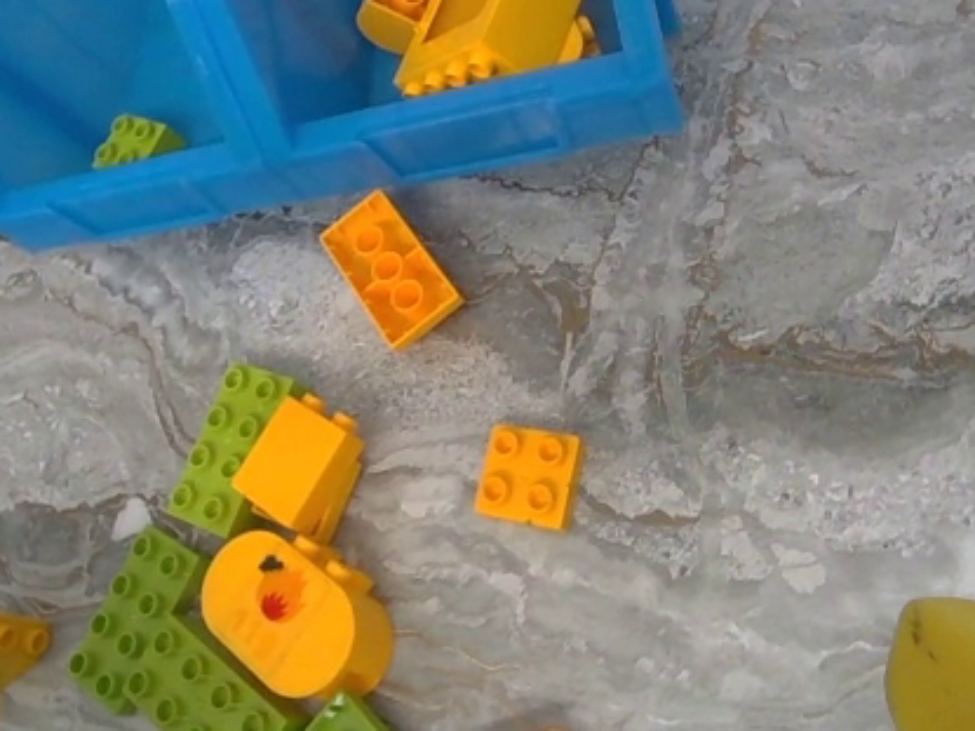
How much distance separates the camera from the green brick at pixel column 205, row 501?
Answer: 34.1cm
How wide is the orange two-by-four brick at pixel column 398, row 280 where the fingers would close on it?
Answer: 3.1cm
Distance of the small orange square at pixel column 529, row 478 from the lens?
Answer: 30.8cm
